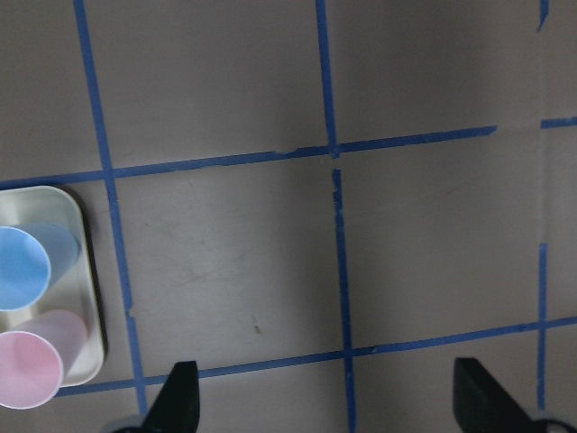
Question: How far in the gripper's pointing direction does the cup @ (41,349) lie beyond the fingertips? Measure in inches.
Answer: About 9.5 inches

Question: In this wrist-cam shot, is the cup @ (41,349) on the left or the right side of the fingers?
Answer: Left

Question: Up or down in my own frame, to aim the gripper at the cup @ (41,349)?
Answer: Down

